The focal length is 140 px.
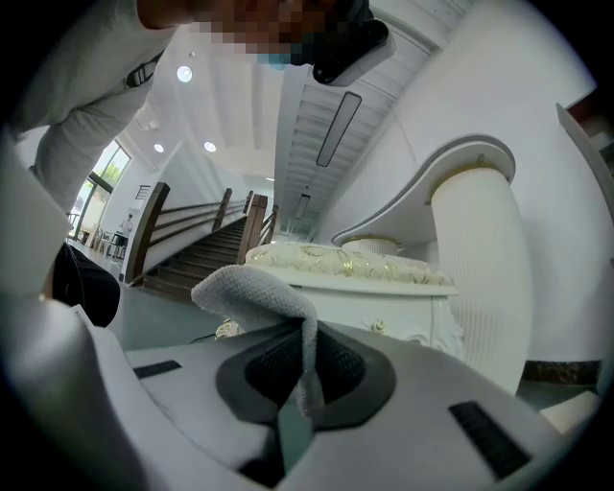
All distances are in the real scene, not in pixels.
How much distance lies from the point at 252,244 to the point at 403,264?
4.871 ft

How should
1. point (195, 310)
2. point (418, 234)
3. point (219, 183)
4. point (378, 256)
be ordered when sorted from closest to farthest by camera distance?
1. point (378, 256)
2. point (418, 234)
3. point (195, 310)
4. point (219, 183)

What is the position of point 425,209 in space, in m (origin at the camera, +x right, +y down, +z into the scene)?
(0.496, -0.167, 0.506)

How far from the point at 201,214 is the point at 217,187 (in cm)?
95.6

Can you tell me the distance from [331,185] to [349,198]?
3.681 feet

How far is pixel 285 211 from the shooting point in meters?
4.692

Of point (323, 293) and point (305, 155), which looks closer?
point (323, 293)

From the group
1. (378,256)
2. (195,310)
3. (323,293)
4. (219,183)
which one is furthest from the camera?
(219,183)

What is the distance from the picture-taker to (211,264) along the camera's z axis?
6.598 ft

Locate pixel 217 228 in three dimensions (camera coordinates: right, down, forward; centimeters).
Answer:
(-242.2, -52.8, 344.0)

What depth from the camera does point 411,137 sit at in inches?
40.11

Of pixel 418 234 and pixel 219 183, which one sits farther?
pixel 219 183

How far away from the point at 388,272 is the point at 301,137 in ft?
9.029

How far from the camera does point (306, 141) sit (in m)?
2.172

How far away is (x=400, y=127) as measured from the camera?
115.7cm

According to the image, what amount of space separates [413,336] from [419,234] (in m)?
0.865

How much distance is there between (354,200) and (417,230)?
1.581 m

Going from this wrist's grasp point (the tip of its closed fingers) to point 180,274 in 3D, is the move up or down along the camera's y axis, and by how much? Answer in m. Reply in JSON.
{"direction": "down", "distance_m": 0.296}

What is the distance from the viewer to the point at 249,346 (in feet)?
0.203

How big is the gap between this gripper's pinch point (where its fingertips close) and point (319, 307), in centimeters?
2.1

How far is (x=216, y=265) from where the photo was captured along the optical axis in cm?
203.1

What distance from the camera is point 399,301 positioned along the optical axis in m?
0.129

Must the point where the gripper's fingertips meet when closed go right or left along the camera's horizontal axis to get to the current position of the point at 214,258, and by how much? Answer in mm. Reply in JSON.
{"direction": "left", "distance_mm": 1564}

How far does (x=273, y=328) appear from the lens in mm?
86

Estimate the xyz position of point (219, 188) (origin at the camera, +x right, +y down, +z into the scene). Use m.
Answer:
(-2.315, -1.558, 3.232)

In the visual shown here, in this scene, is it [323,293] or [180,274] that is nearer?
[323,293]

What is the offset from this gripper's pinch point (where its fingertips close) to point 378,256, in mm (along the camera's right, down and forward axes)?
(80, -45, 36)
